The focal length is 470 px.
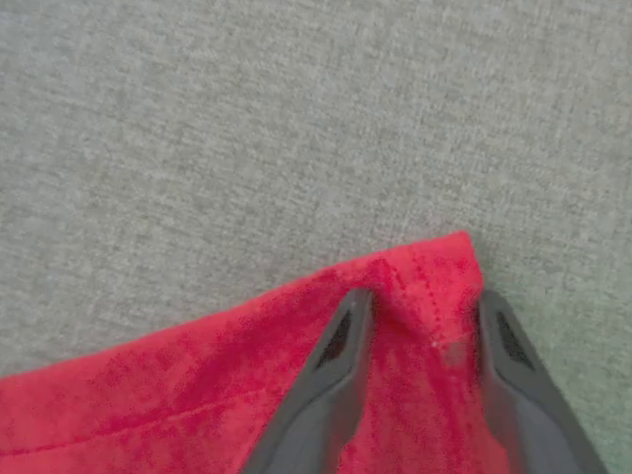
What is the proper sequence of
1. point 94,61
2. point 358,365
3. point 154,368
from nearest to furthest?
point 358,365 < point 154,368 < point 94,61

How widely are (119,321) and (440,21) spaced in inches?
3.76

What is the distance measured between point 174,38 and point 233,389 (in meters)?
0.078

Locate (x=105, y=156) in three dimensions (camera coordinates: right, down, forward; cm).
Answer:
(-4.3, -1.7, 11.0)

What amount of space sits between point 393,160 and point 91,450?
8.0 cm

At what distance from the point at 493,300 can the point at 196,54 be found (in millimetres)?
84

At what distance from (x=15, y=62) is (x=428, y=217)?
0.097 metres

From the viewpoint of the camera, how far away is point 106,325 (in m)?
0.103

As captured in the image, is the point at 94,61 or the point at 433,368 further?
the point at 94,61

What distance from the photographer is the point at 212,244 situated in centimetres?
10.3

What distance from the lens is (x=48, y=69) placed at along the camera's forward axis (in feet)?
0.380

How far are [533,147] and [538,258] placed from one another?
2.5 centimetres

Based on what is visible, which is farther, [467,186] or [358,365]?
[467,186]

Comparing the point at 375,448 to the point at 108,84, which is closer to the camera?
the point at 375,448

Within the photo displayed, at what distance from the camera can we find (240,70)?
4.33 inches

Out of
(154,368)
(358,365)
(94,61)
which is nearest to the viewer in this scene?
(358,365)

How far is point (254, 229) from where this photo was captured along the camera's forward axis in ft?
0.336

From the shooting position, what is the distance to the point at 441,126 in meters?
0.101

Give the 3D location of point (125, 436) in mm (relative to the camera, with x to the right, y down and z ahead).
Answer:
(-34, 37, 94)

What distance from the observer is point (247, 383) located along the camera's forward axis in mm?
93

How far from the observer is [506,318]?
0.077m

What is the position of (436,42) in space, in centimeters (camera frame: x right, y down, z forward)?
(2.8, -4.6, 10.6)

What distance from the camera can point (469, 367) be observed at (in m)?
0.086
